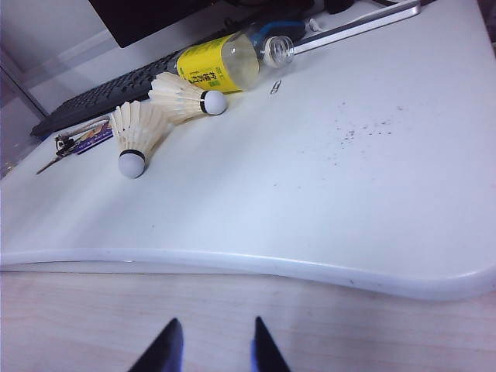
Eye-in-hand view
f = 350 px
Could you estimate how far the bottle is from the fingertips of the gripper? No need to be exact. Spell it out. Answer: Fourteen inches
